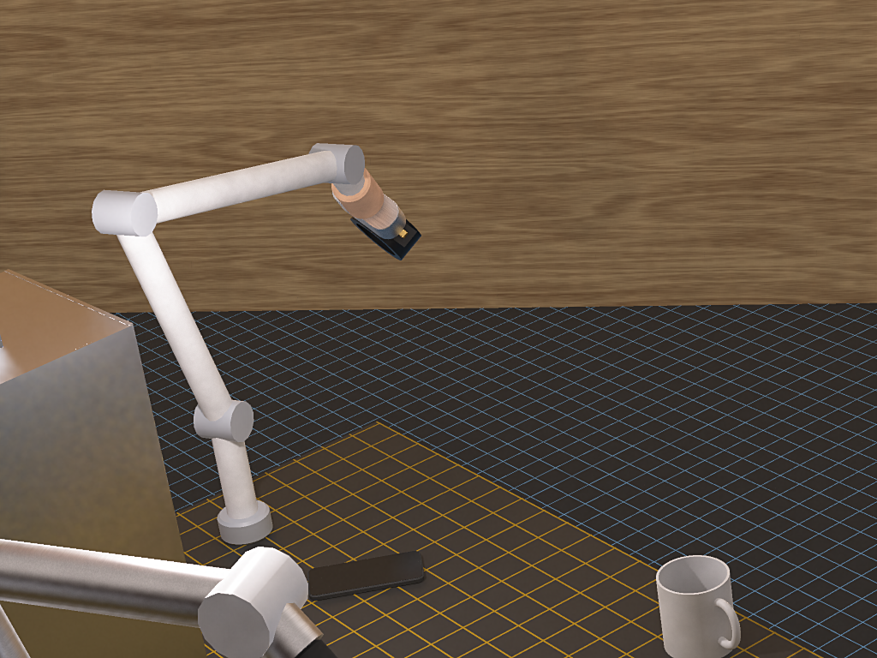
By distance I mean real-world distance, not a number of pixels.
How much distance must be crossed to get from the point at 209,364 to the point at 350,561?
1.070 feet

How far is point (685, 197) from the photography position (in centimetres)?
502.0

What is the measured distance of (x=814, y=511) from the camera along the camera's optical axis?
4.22 metres

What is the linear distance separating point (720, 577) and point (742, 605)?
1.34 m

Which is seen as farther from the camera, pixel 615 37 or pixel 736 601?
pixel 615 37

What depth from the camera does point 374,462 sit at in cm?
320.5

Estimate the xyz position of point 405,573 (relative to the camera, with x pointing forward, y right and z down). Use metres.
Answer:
(2.893, -0.043, 0.321)

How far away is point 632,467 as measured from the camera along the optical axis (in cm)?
447.8

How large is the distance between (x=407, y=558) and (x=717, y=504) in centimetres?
148.8

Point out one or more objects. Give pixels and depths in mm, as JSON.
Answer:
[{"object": "mug", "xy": [697, 607], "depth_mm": 2593}]

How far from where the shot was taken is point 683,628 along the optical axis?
261.1 centimetres

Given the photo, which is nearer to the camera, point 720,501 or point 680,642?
point 680,642

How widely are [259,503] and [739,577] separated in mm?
1283

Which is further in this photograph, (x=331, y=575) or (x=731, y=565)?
(x=731, y=565)

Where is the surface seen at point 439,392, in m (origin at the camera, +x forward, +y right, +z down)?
(4.912, 0.003, 0.142)

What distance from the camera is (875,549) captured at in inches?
160.03

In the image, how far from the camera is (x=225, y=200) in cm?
288.8

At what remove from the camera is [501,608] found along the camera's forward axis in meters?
2.80
